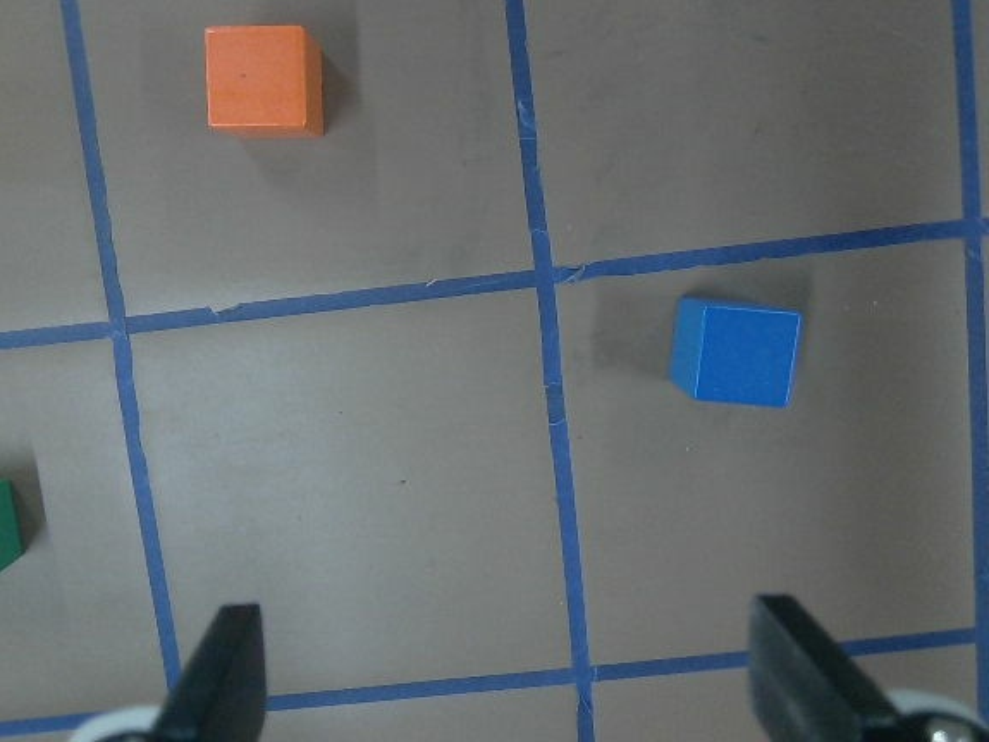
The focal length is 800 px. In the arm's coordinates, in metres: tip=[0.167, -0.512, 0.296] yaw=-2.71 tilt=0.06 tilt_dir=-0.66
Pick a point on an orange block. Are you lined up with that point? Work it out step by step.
Orange block: at (264, 78)
Where the gripper would land: (480, 401)
Error right in the picture ≈ -0.103 m
Error up in the picture ≈ 0.171 m
Picture right, in the arm's axes = (cos(yaw), sin(yaw)) = (cos(-2.71), sin(-2.71)) = (-0.908, -0.418)
Picture up, in the arm's axes = (-sin(yaw), cos(yaw)) = (0.418, -0.908)
Move = error right × picture right + error up × picture up = -0.103 × (-0.908, -0.418) + 0.171 × (0.418, -0.908) = (0.165, -0.112) m
New position = tip + move = (0.167, -0.512) + (0.165, -0.112) = (0.332, -0.624) m
Distance to move = √(0.165² + (-0.112)²) = 0.199 m
Lined up (within 0.02 m)? 0.199 ≥ 0.02, so no
